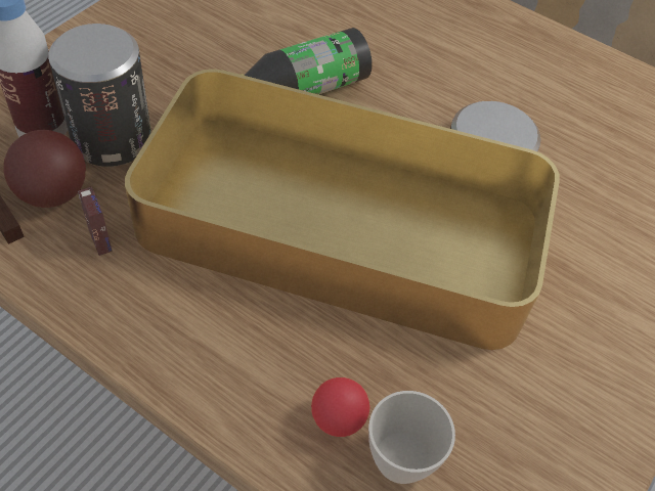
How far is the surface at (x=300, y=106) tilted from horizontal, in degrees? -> Around 90 degrees.
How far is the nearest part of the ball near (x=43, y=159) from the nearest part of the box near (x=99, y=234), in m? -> Around 0.022 meters.
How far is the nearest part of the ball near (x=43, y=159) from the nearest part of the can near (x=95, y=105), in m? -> Around 0.010 meters.
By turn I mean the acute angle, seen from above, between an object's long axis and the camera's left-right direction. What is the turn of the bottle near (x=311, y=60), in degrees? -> Around 29 degrees.
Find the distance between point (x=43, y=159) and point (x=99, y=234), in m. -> Around 0.077 meters.
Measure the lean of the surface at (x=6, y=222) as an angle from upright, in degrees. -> Around 89 degrees.
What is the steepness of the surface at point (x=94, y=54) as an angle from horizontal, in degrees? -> Around 0 degrees.
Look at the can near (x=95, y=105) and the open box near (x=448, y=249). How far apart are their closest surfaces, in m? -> Around 0.025 meters.
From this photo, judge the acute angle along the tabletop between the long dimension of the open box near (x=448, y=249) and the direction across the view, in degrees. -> Around 17 degrees.
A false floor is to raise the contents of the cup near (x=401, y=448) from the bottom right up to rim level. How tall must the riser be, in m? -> Around 0.046 meters.
